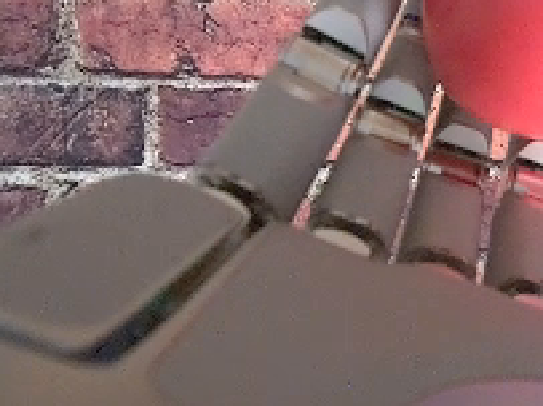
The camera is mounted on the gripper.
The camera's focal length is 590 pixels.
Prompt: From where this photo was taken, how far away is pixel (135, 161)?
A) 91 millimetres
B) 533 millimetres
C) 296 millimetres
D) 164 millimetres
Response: B

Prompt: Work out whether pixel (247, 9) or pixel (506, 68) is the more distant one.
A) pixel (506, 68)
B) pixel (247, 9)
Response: B

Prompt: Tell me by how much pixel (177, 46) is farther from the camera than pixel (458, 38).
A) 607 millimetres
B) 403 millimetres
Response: B

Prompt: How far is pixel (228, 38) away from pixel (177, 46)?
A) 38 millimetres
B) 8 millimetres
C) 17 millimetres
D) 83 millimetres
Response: A

